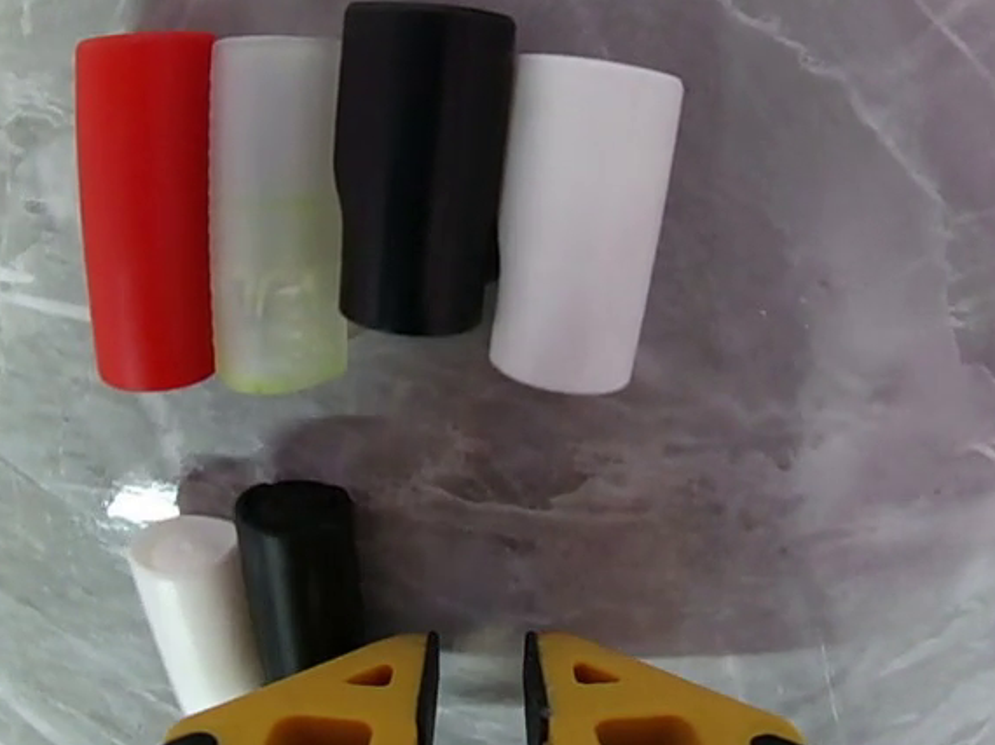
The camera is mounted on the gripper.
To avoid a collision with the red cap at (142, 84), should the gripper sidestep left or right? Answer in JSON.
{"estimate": "right"}
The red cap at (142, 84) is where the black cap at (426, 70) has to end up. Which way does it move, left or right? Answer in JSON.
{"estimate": "left"}
